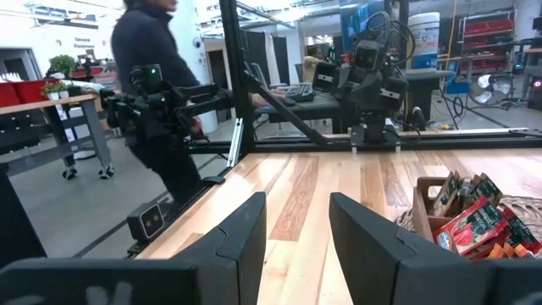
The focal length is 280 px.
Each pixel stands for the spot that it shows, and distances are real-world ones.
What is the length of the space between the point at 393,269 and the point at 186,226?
455mm

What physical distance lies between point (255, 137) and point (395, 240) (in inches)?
31.12

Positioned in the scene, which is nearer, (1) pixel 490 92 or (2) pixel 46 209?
(2) pixel 46 209

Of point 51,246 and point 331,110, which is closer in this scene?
point 331,110

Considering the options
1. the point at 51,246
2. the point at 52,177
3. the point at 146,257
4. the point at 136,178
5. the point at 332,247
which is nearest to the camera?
the point at 332,247

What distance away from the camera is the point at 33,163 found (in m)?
3.018

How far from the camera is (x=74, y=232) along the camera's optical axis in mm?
2178

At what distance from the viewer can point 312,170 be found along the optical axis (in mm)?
647

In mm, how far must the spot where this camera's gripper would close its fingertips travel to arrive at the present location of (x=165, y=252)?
365

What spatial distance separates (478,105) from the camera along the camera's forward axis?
165.39 inches

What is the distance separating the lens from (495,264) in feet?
0.120

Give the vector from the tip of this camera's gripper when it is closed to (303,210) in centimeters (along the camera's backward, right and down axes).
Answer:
(-37.0, 4.5, 8.0)

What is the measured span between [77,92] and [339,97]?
3398 mm

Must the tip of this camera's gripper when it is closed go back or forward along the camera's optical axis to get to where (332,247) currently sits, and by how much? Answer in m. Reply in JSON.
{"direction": "forward", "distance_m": 0.268}

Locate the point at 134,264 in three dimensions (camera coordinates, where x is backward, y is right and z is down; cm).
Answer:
(-3.6, -1.8, 1.5)

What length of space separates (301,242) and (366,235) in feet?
1.112

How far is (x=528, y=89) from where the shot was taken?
396.5 cm

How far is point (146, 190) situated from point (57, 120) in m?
1.609

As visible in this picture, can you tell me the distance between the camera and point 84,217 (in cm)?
239.9

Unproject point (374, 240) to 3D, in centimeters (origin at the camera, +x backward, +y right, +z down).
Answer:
(-6.9, 2.6, 2.2)

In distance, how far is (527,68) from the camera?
4117 mm

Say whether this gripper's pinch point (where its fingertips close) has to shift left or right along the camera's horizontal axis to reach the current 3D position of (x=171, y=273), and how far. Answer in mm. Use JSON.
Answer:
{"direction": "left", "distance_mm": 24}

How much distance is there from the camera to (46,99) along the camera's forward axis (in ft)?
8.734

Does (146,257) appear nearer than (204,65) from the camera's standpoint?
Yes

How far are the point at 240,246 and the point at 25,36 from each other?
564.6 centimetres

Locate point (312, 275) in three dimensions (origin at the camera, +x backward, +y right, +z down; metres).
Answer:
(-0.332, 0.050, 0.147)

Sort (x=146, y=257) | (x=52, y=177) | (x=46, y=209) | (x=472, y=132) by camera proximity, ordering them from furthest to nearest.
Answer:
1. (x=52, y=177)
2. (x=46, y=209)
3. (x=472, y=132)
4. (x=146, y=257)
